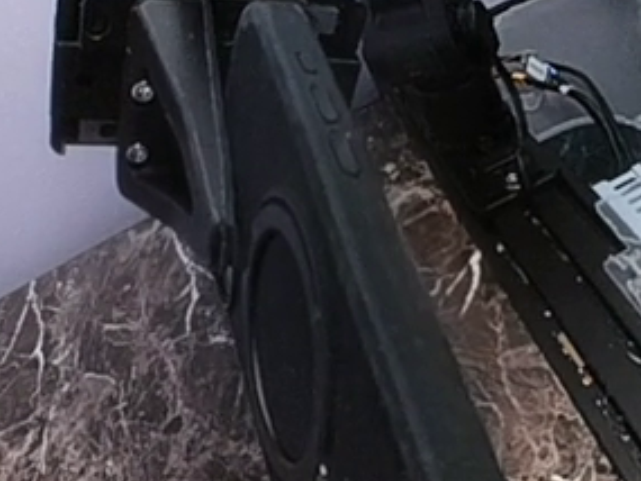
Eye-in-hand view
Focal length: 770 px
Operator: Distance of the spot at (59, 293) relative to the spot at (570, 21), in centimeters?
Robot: 55.6 centimeters
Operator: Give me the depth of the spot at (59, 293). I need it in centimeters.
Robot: 72.6 centimeters
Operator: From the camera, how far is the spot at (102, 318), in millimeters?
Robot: 661 millimeters
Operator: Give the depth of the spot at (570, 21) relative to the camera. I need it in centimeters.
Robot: 68.5 centimeters
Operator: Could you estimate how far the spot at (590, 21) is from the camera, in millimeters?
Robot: 668 millimeters
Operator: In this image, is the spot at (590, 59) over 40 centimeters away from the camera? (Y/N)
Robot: Y
